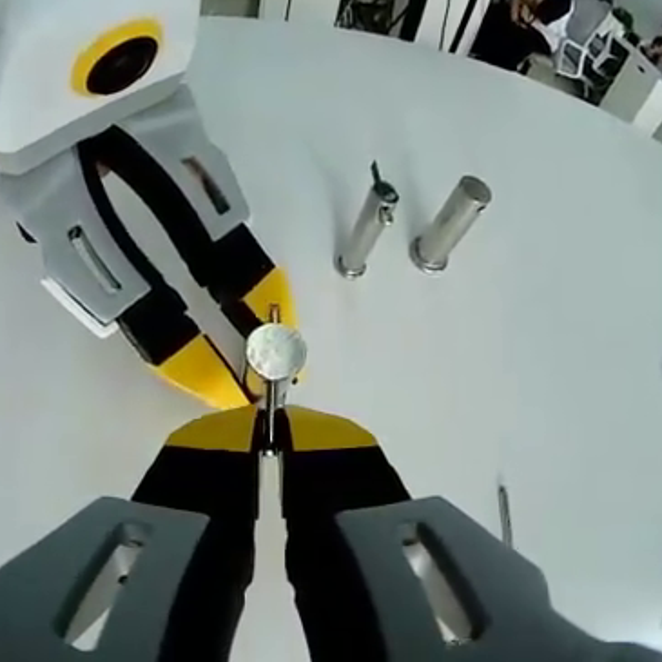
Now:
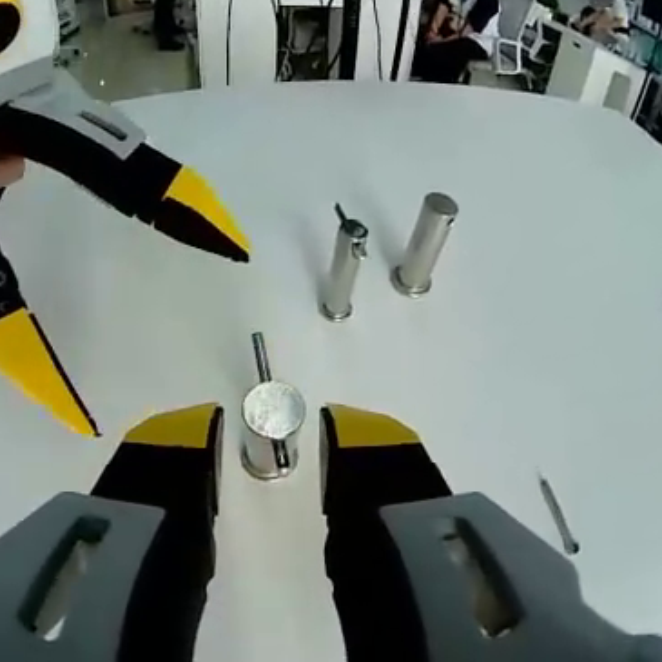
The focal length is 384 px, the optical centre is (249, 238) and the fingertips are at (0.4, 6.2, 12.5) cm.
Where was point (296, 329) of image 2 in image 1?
[310, 274]
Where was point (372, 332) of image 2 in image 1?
[381, 296]
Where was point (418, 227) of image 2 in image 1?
[447, 206]
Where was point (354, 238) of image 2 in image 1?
[384, 201]
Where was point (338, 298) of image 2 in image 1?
[354, 255]
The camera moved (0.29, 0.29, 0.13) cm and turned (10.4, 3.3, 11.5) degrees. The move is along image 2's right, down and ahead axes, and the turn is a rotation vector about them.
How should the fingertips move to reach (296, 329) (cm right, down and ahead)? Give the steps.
Match in image 1: (310, 274)
Lens distortion: small
Without the rotation = (310, 274) rotated by (-10.4, -3.3, -11.5) degrees = (302, 334)
Shift in x = 302 − 296 = 6 px, too small to triangulate
Depth ≈ 20.3 cm
Right of the camera = (x − centre x) × depth ÷ focal length = (296 − 249) × 20.3 ÷ 384 = 2.5 cm
Down from the camera = (y − centre y) × depth ÷ focal length = (329 − 238) × 20.3 ÷ 384 = 4.8 cm
From the fingertips = (right, down, depth) − fingertips = (2.5, 4.8, 20.3) − (0.4, 6.2, 12.5) = (2.1, -1.4, 7.8) cm
If I closed now, would that point be between the fingertips? no
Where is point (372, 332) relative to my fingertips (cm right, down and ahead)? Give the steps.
Match in image 1: (381, 296)
Lens distortion: too large to triangulate
Depth ≈ 20.0 cm
Right of the camera ≈ 6.8 cm
Down from the camera ≈ 5.2 cm
From the fingertips = (right, down, depth) − fingertips = (6.8, 5.2, 20.0) − (0.4, 6.2, 12.5) = (6.4, -1.0, 7.5) cm
If I closed now, would that point be between the fingertips? no
